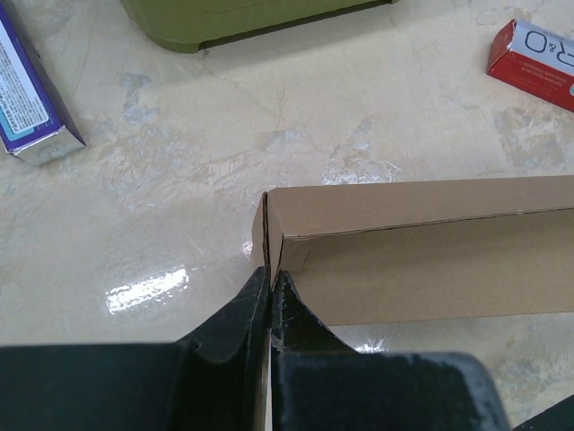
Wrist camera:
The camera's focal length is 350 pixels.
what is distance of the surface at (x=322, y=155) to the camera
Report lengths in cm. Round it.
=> About 36cm.
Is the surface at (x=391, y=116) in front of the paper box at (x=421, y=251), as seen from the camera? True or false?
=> False.
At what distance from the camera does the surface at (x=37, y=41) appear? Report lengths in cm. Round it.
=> About 35cm.
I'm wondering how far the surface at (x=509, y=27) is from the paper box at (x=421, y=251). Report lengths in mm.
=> About 368mm.
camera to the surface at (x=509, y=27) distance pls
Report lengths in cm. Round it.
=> About 39cm.
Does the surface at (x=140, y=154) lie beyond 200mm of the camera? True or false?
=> True.
